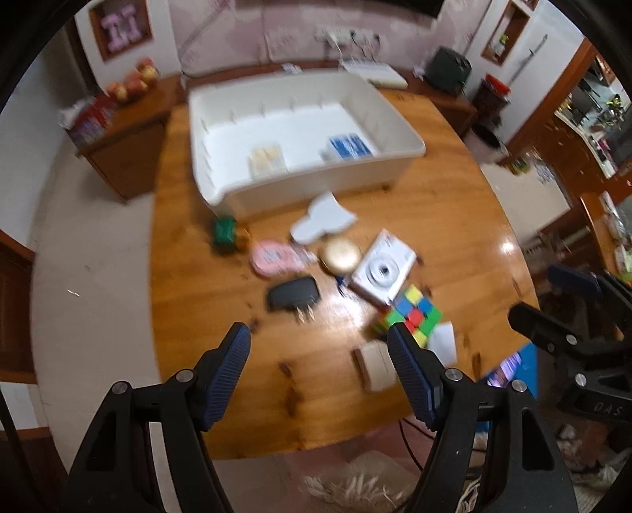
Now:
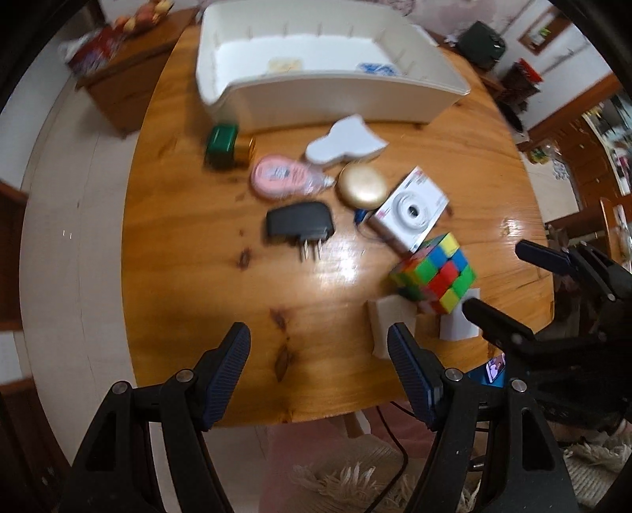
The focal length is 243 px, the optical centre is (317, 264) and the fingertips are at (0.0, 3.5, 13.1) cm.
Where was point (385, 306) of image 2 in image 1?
[369, 351]
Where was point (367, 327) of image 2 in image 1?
[357, 368]
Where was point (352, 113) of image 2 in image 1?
[326, 190]
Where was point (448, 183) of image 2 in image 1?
[417, 235]
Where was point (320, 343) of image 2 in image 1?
[320, 385]
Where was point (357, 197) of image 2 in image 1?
[336, 266]
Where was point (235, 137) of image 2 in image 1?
[233, 229]
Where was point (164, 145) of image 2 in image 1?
[175, 231]
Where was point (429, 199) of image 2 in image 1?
[397, 257]
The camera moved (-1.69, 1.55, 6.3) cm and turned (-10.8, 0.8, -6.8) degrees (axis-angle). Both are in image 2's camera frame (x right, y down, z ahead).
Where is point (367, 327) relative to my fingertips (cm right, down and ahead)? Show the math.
Match in image 1: (357, 368)
Lens distortion: small
Without the rotation = (357, 368) rotated by (10.8, -0.8, 6.8) degrees = (342, 321)
Parallax in x = 342 - 367 = -25 px
Pixels from centre = 342 - 317 = 25 px
Depth = (focal length * move right - pixels from centre * move ahead) / parallax = (243 * (-1.69) - 25 * 6.3) / (-25) = (-410.67 - 157.5) / (-25) = -568.17 / (-25) = 22.7 cm
Right of the camera ≈ 5.0 cm
Down from the camera ≈ 6.1 cm
Offset = (right, down, depth) - fingertips = (5.0, 6.1, 22.7) - (0.0, 3.5, 13.1) = (5.0, 2.6, 9.6) cm
Between the fingers? no
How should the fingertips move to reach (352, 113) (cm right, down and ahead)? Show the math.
Match in image 1: (326, 190)
Lens distortion: too large to triangulate
Depth ≈ 23.2 cm
Right of the camera ≈ 3.9 cm
Down from the camera ≈ -17.0 cm
Offset = (right, down, depth) - fingertips = (3.9, -17.0, 23.2) - (0.0, 3.5, 13.1) = (3.9, -20.5, 10.1) cm
Between the fingers? no
